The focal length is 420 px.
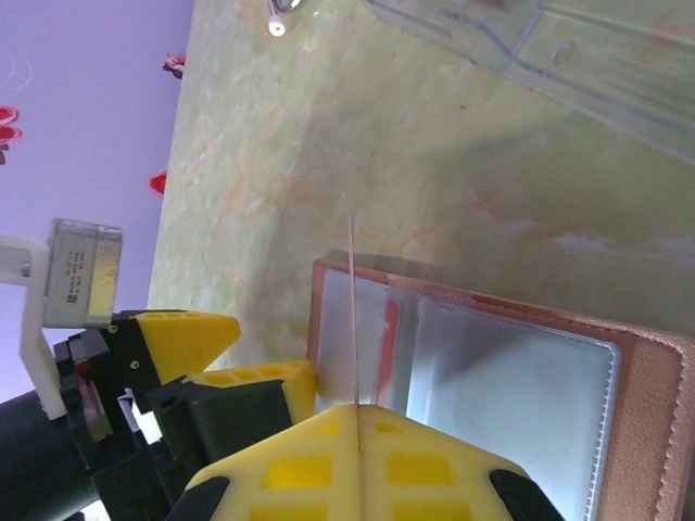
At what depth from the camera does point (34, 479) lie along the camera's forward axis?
15.9 centimetres

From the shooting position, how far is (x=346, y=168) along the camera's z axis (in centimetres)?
21.9

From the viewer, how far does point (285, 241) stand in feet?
0.864

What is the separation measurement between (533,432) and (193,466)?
0.117 meters

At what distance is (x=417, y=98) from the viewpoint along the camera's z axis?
0.598 ft

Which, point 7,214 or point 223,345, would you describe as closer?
point 223,345

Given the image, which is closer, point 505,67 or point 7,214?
point 505,67

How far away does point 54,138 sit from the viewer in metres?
0.539

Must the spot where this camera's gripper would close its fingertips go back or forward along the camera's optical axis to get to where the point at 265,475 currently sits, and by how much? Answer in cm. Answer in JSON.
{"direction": "back", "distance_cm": 2.6}

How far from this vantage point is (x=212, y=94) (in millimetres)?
427

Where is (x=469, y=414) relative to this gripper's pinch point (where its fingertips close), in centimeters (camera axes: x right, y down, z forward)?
(3.6, 1.2, 4.2)

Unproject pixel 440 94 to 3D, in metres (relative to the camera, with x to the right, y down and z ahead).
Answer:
(0.037, -0.068, 0.172)

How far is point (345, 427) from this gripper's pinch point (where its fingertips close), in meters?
0.014

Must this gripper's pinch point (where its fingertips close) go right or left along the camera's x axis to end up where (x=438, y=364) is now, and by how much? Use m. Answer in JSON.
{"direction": "right", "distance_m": 0.029}

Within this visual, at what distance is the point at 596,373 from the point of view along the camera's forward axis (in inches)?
4.24

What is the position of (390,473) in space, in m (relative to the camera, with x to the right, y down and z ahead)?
(0.006, 0.034, 0.068)

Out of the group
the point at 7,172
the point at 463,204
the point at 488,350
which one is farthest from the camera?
the point at 7,172

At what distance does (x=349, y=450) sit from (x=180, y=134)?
1.711ft

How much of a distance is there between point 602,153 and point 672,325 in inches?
1.95

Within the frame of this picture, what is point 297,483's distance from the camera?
72mm

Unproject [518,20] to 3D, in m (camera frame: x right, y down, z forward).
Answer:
(0.058, -0.084, 0.145)

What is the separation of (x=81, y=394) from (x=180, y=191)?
344 millimetres

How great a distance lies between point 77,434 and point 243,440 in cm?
6.1

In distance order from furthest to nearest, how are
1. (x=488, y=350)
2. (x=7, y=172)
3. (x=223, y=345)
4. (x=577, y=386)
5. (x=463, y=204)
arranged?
(x=7, y=172), (x=223, y=345), (x=463, y=204), (x=488, y=350), (x=577, y=386)

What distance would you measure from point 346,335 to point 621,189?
0.393 feet

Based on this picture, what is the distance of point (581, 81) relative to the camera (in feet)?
0.411
